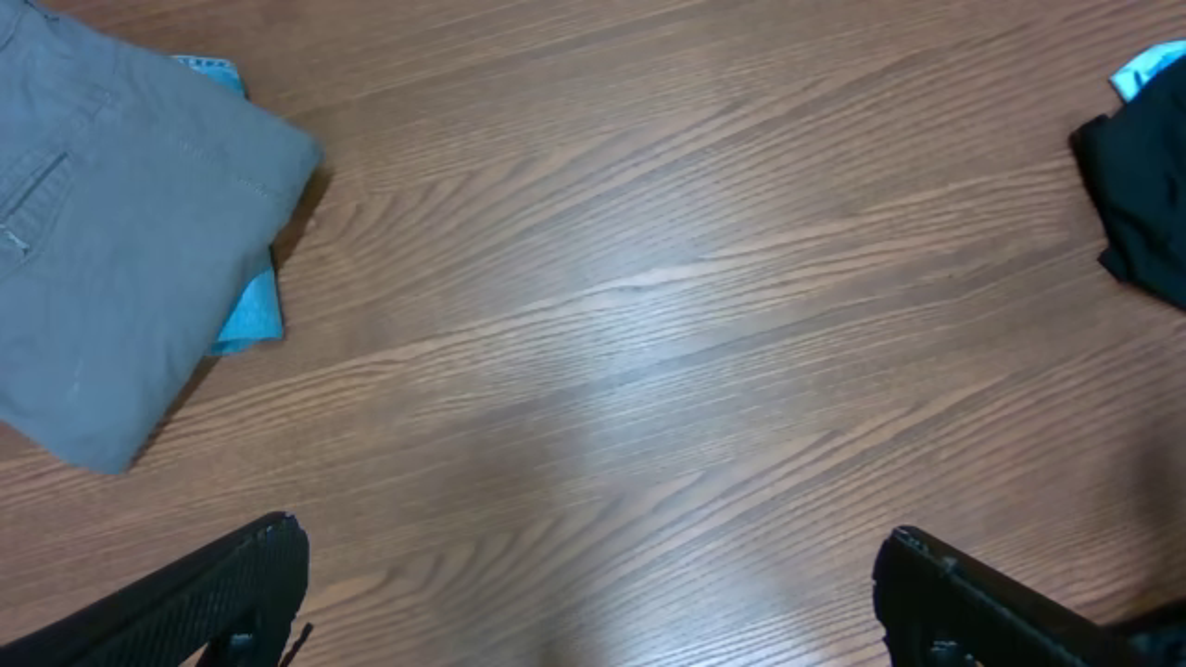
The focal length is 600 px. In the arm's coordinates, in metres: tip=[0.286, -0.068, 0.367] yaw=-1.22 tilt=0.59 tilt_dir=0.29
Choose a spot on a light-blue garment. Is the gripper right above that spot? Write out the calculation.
Light-blue garment: at (251, 317)
Going straight down, the gripper lands at: (570, 444)
Gap right in the image ≈ -0.238 m
Gap up in the image ≈ 0.090 m
Image right, in the arm's axes = (cos(yaw), sin(yaw)) = (cos(-1.22), sin(-1.22)) = (0.344, -0.939)
Image up, in the arm's axes = (-sin(yaw), cos(yaw)) = (0.939, 0.344)
Move = gap right × image right + gap up × image up = -0.238 × (0.344, -0.939) + 0.090 × (0.939, 0.344) = (0.003, 0.254) m
Target = tip + move = (0.286, -0.068) + (0.003, 0.254) = (0.289, 0.186) m
Distance to move = √(0.003² + 0.254²) = 0.254 m
Lined up (within 0.02 m)? 0.254 ≥ 0.02, so no
